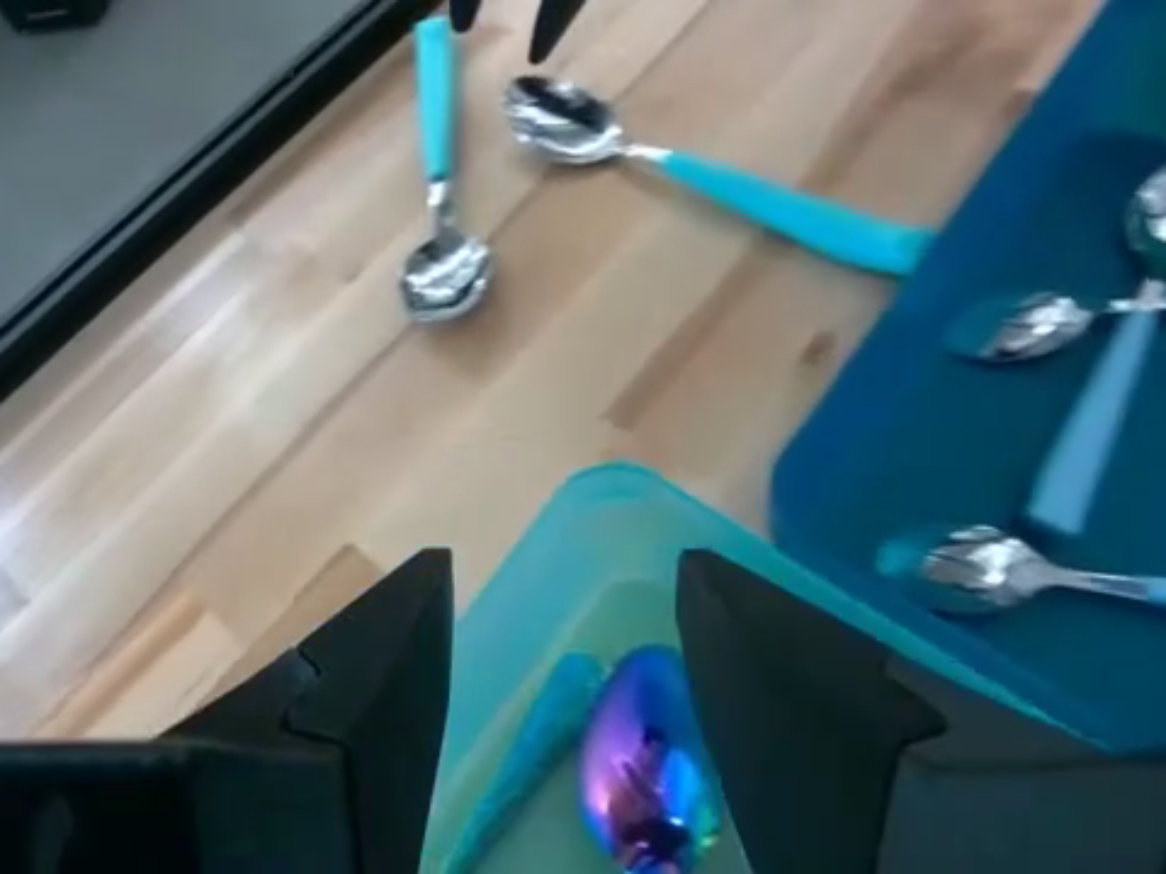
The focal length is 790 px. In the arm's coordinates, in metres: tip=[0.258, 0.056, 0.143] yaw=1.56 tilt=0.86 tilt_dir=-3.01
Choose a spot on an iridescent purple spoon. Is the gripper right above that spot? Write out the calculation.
Iridescent purple spoon: pixel (647, 765)
Spot straight below the gripper: (611, 731)
Error right in the picture ≈ 0.009 m
Error up in the picture ≈ -0.010 m
Picture right, in the arm's axes = (cos(yaw), sin(yaw)) = (cos(1.56), sin(1.56)) = (0.011, 1.000)
Picture up, in the arm's axes = (-sin(yaw), cos(yaw)) = (-1.000, 0.011)
Move = error right * picture right + error up * picture up = 0.009 * (0.011, 1.000) + (-0.010) * (-1.000, 0.011) = (0.010, 0.009) m
New position = tip + move = (0.258, 0.056) + (0.010, 0.009) = (0.268, 0.065) m
Length of the move = sqrt(0.010^2 + 0.009^2) = 0.013 m
Lined up (within 0.02 m)? 0.013 < 0.02, so yes
